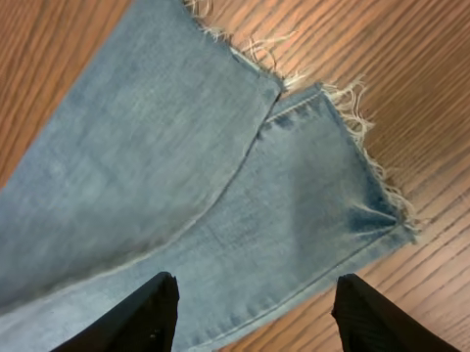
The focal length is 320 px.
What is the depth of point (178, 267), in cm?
26.9
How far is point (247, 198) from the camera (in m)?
0.24
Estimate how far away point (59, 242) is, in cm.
29.1
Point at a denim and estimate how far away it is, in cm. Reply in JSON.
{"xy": [187, 177], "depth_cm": 24.7}
